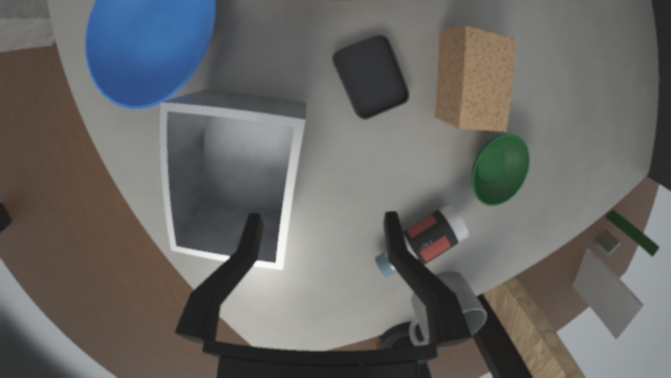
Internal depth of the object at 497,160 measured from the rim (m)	0.023 meters
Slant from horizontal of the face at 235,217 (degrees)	90°
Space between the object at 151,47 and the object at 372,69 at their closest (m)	0.107 meters
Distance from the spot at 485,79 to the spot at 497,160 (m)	0.128 meters
